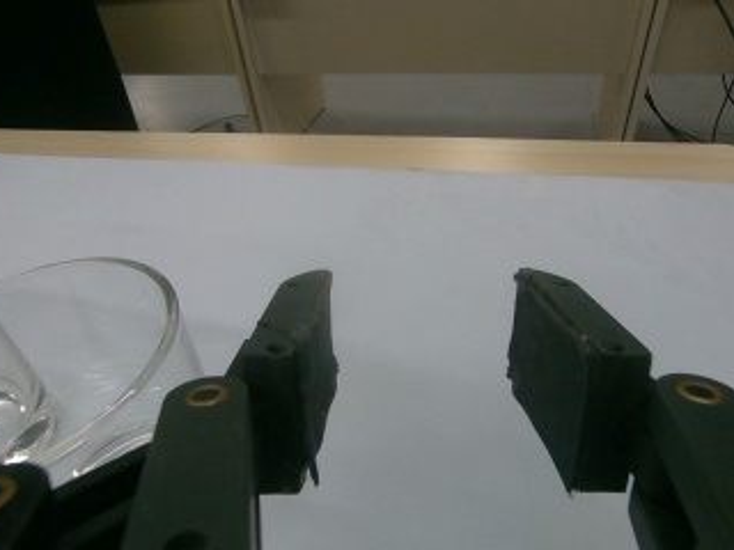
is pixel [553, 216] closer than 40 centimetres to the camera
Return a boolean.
True
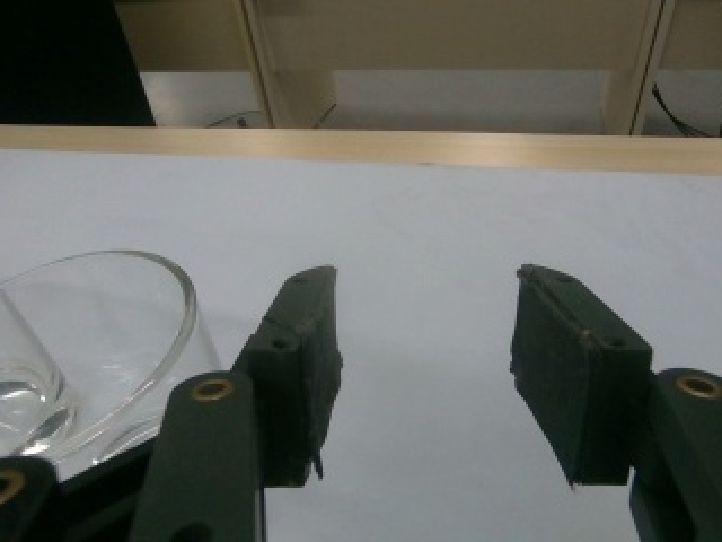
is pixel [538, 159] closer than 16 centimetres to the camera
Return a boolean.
False
